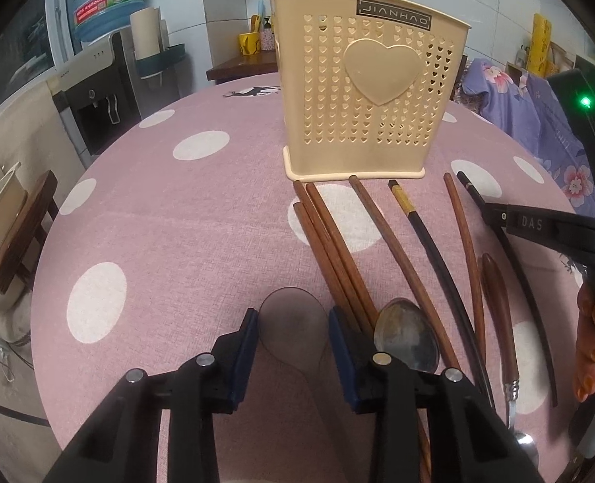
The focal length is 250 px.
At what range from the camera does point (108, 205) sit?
198mm

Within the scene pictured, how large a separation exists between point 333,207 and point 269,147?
10.8 cm

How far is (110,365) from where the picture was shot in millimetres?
104

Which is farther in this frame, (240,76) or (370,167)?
(240,76)

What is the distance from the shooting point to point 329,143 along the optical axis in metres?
0.175

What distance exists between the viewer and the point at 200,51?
1.980 ft

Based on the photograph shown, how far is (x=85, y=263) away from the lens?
0.498 ft

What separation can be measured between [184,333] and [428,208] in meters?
0.200

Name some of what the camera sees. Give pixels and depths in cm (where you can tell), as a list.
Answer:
- wooden-handled spoon (499, 303): 11.6 cm
- beige holder (369, 85): 13.4 cm
- steel spoon (407, 337): 11.1 cm
- gold band (403, 199)
- worktop (175, 232): 16.9 cm
- translucent spoon (292, 323): 11.6 cm

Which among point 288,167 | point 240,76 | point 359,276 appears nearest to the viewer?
point 359,276

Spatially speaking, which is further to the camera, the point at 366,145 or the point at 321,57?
the point at 366,145

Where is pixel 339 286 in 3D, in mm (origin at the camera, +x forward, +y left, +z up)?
(134, -24, -25)

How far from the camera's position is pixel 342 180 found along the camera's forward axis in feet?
0.657

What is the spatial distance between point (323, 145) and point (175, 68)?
876 mm

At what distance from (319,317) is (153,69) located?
2.540 feet

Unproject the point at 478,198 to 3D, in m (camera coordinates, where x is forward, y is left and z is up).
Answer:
(0.183, -0.172, 0.044)

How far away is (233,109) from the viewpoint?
322mm

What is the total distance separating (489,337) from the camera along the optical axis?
0.362 ft
